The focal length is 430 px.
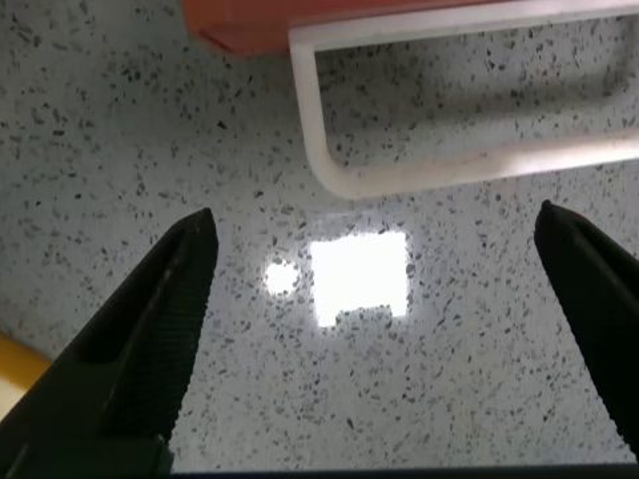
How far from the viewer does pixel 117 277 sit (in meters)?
0.194

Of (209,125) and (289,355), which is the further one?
(289,355)

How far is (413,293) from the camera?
0.678ft

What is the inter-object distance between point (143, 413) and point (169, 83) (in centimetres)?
13.4

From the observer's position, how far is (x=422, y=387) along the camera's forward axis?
0.225 metres

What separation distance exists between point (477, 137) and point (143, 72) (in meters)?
0.140

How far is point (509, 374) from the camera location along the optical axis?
8.92 inches

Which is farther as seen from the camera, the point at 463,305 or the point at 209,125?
the point at 463,305

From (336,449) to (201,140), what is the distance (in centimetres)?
17.3

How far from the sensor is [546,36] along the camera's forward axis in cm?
17.2

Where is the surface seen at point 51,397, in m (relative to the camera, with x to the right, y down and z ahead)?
(-0.041, 0.024, 0.068)

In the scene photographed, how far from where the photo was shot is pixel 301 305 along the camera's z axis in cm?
20.4

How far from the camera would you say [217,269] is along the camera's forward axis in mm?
196

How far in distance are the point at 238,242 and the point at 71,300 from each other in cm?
7.9

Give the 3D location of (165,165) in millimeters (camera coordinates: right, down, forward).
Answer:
(-63, -30, 180)

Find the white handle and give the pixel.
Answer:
(509, 140)

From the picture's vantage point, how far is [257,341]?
0.684 feet

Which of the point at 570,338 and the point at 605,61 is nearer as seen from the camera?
the point at 605,61
